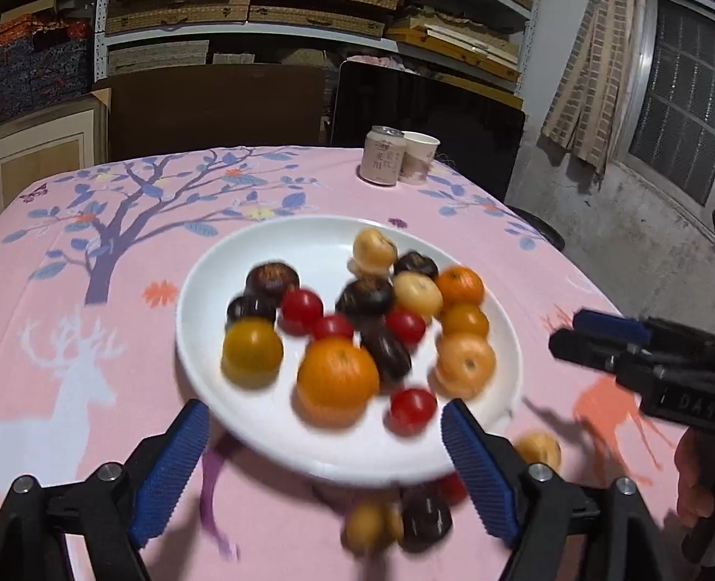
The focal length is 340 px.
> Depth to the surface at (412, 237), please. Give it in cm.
33.7 cm.
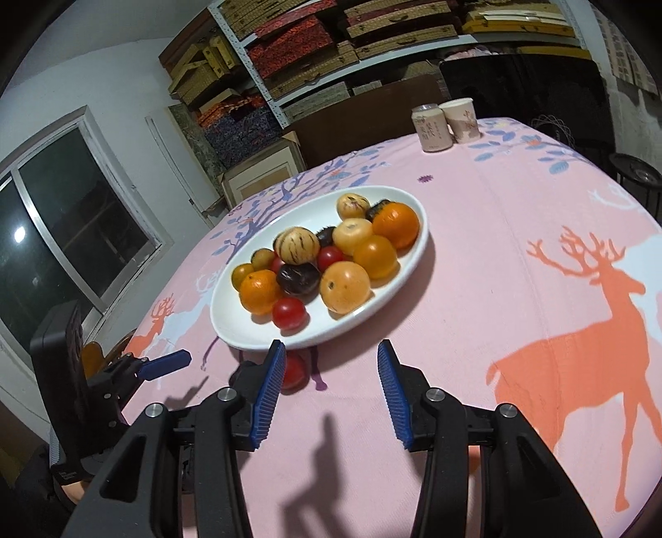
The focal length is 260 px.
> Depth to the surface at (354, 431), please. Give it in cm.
14.3 cm.
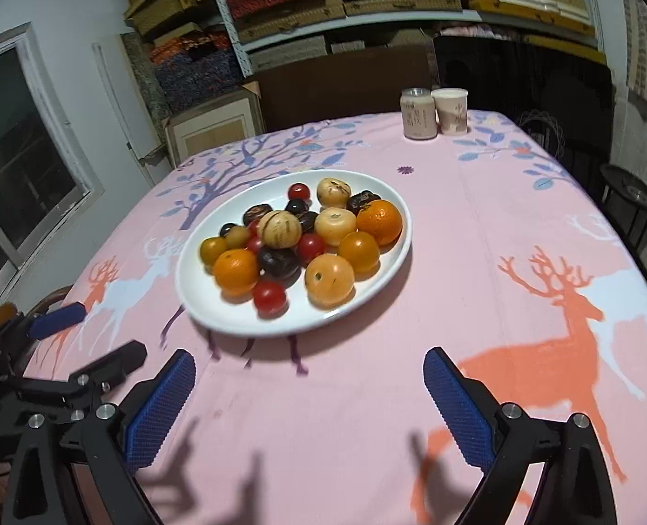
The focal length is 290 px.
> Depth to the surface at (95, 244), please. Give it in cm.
111.3 cm.
